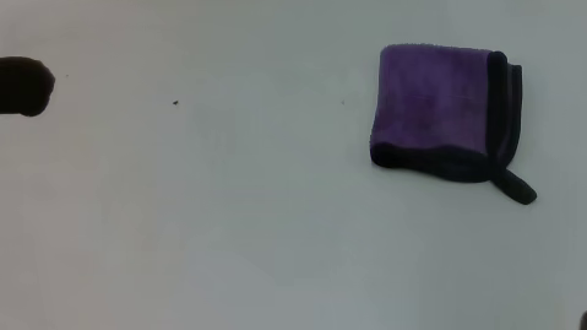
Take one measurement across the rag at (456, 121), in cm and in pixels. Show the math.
Physical size ~ 11.2 cm
Opposite edges: (375, 111), (520, 129)
Size in the image = sqrt((520 - 375)**2 + (129 - 111)**2) = 146 px
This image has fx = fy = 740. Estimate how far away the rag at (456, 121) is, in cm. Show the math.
Depth = focal length * physical size / size in the image = 740 * 11.2 / 146 = 56.8 cm
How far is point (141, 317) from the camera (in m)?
0.496
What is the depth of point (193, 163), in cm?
56.2
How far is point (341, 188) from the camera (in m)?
0.551
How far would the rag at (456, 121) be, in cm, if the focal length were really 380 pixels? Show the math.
Depth = focal length * physical size / size in the image = 380 * 11.2 / 146 = 29.2 cm
